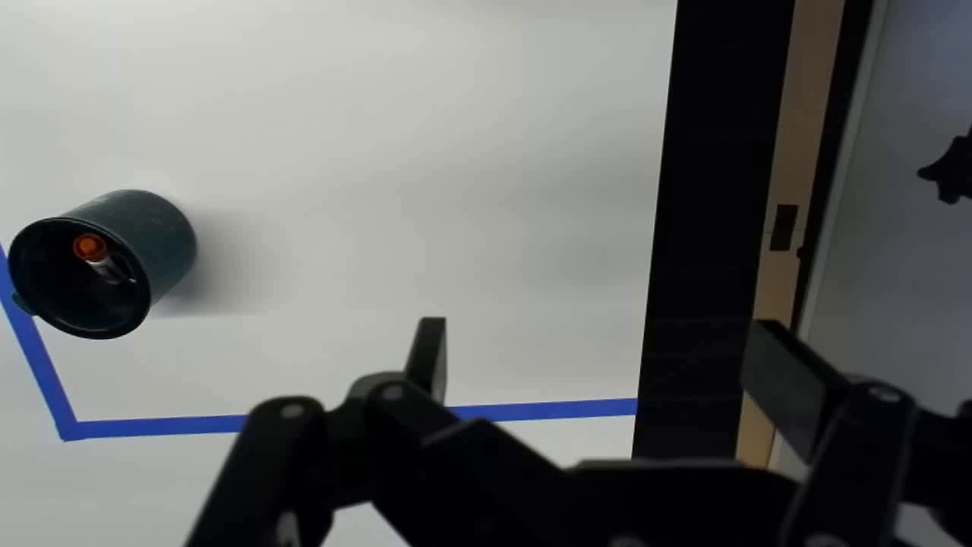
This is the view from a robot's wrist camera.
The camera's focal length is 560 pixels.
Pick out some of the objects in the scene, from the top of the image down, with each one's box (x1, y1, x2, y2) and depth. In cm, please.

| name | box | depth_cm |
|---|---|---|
| dark green mug | [8, 190, 197, 339] | 45.3 |
| orange marker | [72, 233, 128, 285] | 41.0 |

